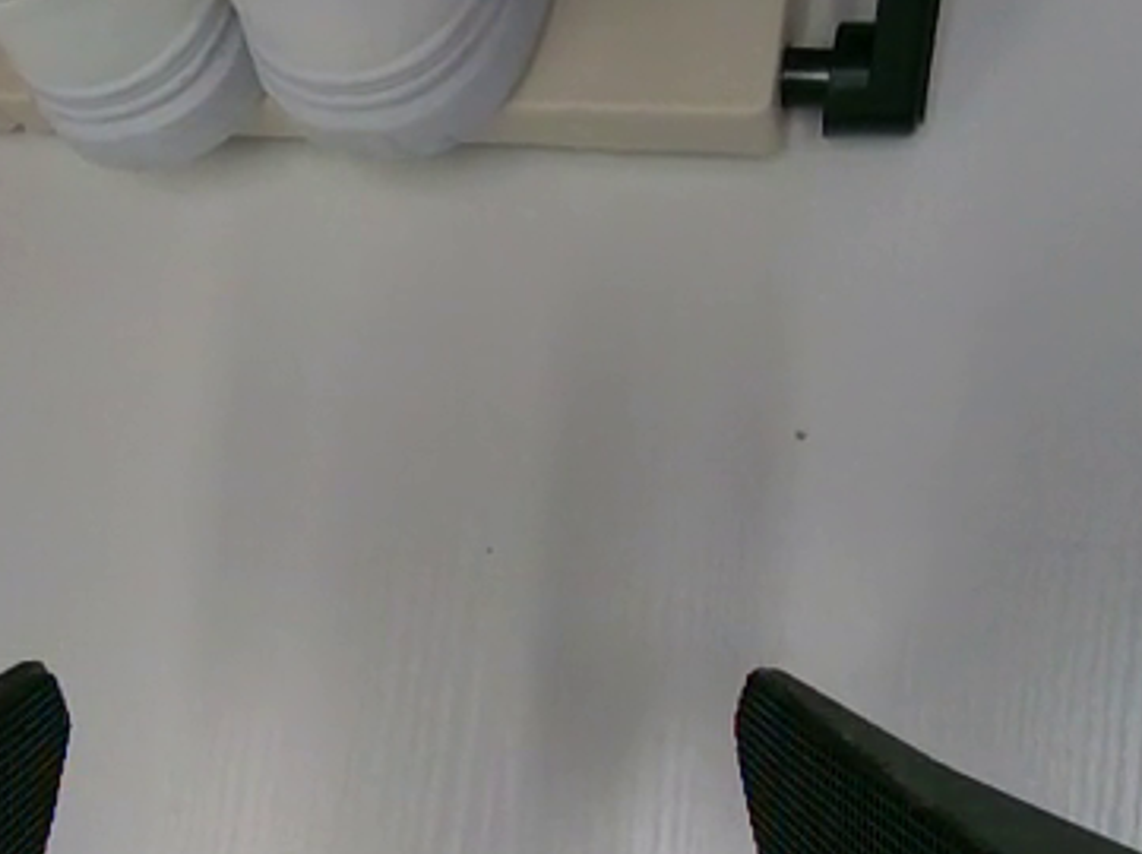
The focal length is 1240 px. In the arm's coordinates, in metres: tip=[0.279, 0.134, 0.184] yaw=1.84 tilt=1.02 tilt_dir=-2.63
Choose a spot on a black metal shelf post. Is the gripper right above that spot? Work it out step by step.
Black metal shelf post: pixel (865, 80)
Where the gripper would land: (651, 686)
Gap right in the image ~ 0.055 m
Gap up in the image ~ 0.136 m
Image right, in the arm's axes = (cos(yaw), sin(yaw)) = (cos(1.84), sin(1.84)) = (-0.266, 0.964)
Image up, in the arm's axes = (-sin(yaw), cos(yaw)) = (-0.964, -0.266)
Move = gap right * image right + gap up * image up = 0.055 * (-0.266, 0.964) + 0.136 * (-0.964, -0.266) = (-0.146, 0.017) m
Goal = tip + move = (0.279, 0.134) + (-0.146, 0.017) = (0.133, 0.151) m
Length of the move = sqrt((-0.146)**2 + 0.017**2) = 0.147 m
Lined up (within 0.02 m)? 0.147 >= 0.02, so no
